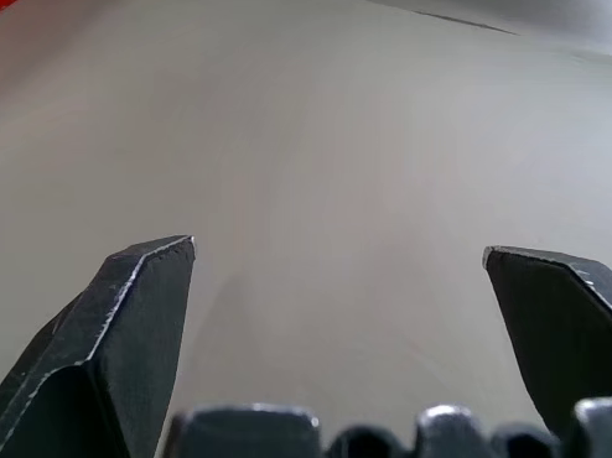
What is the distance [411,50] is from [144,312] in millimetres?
173

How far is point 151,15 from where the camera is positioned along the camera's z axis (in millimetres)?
209

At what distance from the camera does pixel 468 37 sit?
0.706ft

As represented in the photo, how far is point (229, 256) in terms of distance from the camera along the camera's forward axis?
12.9 cm

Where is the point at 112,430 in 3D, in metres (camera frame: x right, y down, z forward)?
(-0.025, 0.026, 0.061)

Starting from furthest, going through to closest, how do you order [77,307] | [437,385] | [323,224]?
[323,224], [437,385], [77,307]

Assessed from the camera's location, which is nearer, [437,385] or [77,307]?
[77,307]

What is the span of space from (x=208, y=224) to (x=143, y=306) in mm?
65

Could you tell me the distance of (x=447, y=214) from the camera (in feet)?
0.47

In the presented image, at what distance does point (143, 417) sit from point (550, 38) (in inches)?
9.11

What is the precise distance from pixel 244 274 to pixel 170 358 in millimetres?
44

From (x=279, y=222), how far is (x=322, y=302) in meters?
0.03

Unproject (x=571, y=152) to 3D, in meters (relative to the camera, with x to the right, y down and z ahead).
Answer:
(0.092, -0.026, 0.168)

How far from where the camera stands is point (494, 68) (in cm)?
20.0

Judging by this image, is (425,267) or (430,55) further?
(430,55)

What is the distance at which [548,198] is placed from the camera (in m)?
0.15

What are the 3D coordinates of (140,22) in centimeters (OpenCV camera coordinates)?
(-6.9, -8.7, 20.4)

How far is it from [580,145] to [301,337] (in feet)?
0.41

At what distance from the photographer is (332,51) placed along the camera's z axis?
19.9cm

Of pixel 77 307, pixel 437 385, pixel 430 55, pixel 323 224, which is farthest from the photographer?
pixel 430 55

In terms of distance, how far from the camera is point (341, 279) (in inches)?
4.95

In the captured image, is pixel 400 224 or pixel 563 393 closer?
pixel 563 393

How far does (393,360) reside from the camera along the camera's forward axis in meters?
0.11
